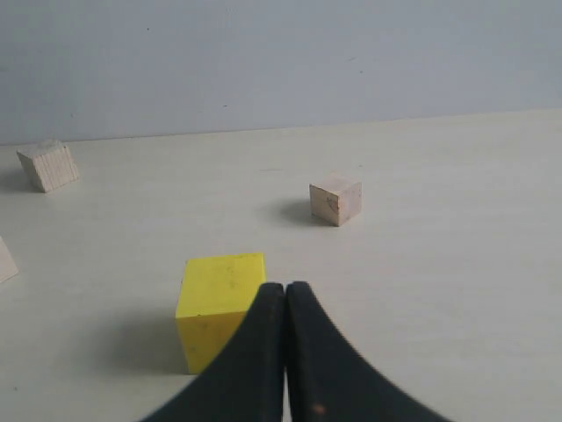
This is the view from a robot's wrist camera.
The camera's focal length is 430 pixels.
Operator: Is the hand placed to the left of the yellow cube located at (218, 304)? Reply YES or NO.
Robot: NO
Operator: Taking the yellow cube located at (218, 304) as the fixed target, in which direction, right or left, must the tiny wood cube located at (336, 200) travel within the frame?
Robot: left
Operator: From where the camera sits, is the tiny wood cube located at (336, 200) closer or farther than the yellow cube located at (218, 304)?
Robot: farther
Operator: Tell me whether the tiny wood cube located at (336, 200) needs to go down or up in the image to reach the yellow cube located at (218, 304).
Robot: down
